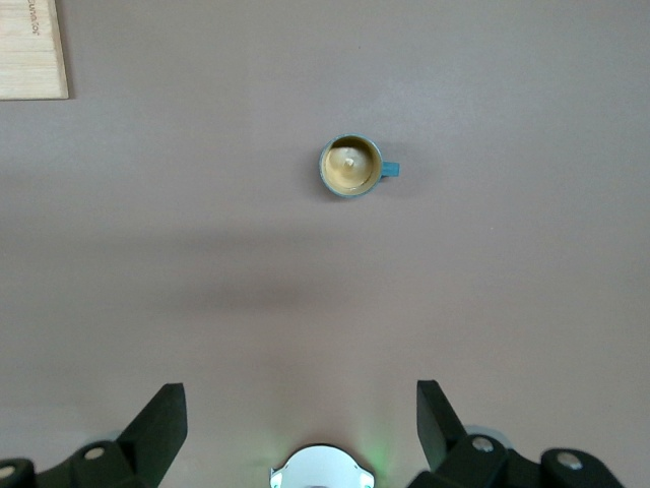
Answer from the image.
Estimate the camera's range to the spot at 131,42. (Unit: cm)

57

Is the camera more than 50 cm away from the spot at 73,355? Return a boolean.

True

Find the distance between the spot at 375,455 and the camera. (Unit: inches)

28

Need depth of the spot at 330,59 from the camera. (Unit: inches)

22

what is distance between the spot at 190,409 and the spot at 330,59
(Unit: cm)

63

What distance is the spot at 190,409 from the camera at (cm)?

70

